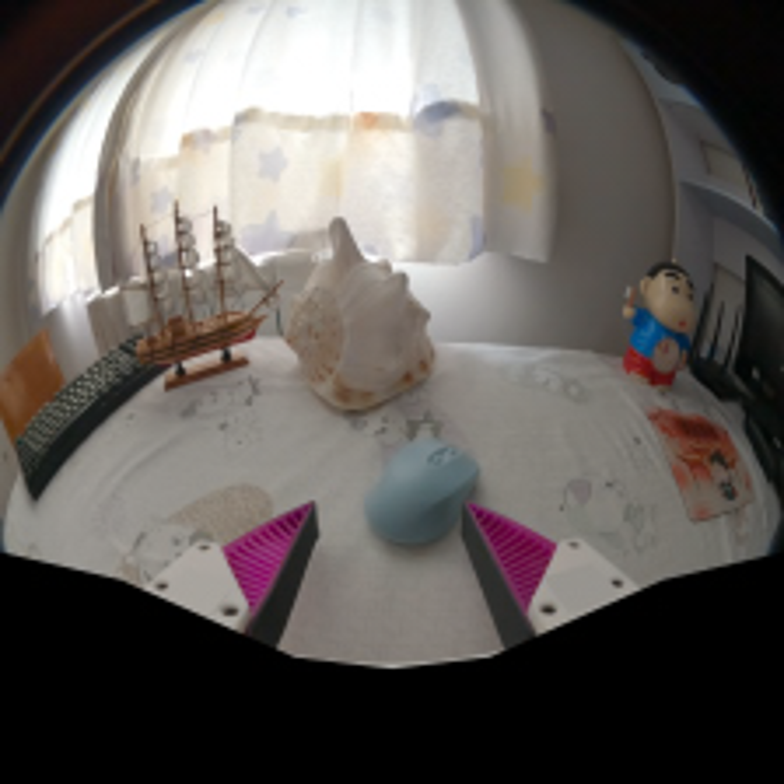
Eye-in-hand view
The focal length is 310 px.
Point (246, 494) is 0.0 cm above the table.
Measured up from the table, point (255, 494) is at 0.0 cm.
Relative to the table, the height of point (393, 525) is 1.5 cm.
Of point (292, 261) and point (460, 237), point (460, 237) is higher.
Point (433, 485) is 3.4 cm above the table.
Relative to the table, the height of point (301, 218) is 18.2 cm.
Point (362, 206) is 20.2 cm above the table.
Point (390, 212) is 19.1 cm above the table.
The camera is 19.3 cm above the table.
